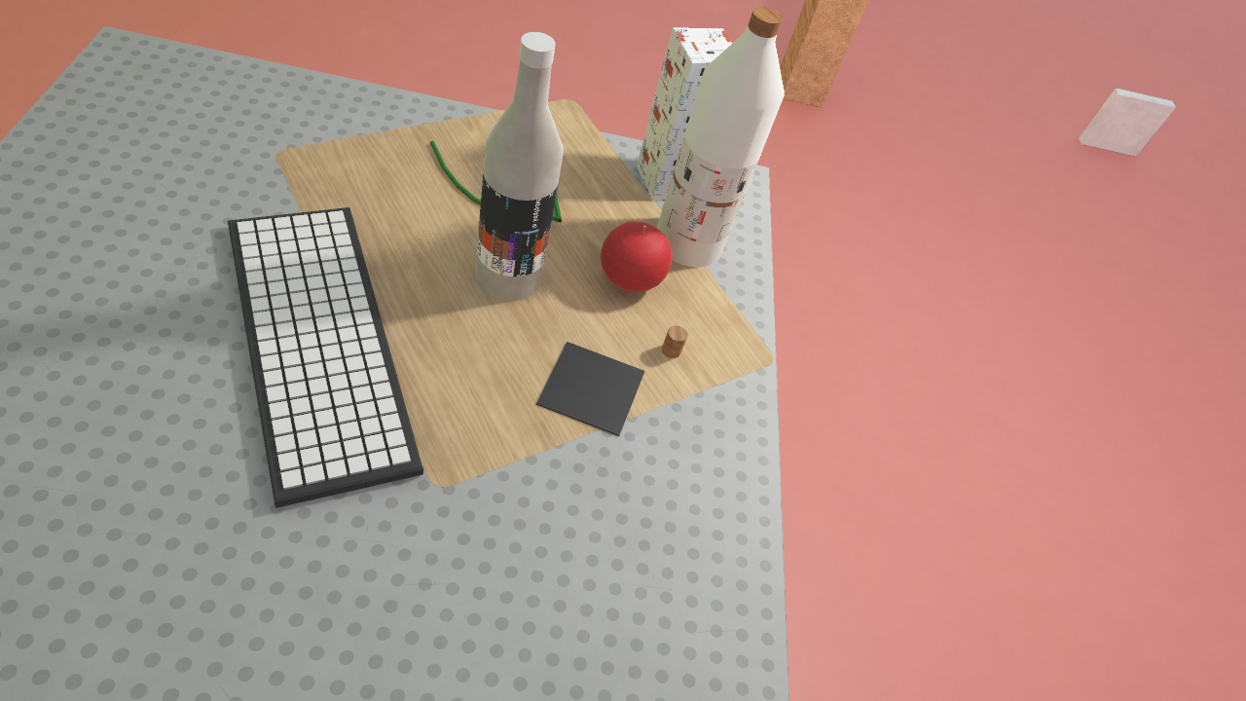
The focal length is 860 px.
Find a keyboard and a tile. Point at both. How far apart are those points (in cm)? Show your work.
Keyboard: pixel (319, 357), depth ≈ 84.3 cm
Tile: pixel (591, 388), depth ≈ 90.1 cm
Offset in the image plane ≈ 26.7 cm
Depth offset = 90.1 - 84.3 = 5.8 cm
Straight-line distance = sqrt(offset in the image plane^2 + depth offset^2) = sqrt(26.7^2 + 5.8^2) = 27.3 cm
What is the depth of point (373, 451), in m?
0.793
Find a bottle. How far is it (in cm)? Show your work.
Position in the image: (723, 142)
Edges: (688, 121), (761, 150)
Size in pixels = sqrt((761 - 688)^2 + (150 - 121)^2) = 79 px
Physical size ≈ 8.5 cm
Distance = focal length * physical size / size in pixels = 860 * 8.5 / 79 = 92.5 cm
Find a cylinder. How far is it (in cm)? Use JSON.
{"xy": [674, 342], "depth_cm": 93.0}
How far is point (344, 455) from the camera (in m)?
0.786
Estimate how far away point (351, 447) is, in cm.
78.9
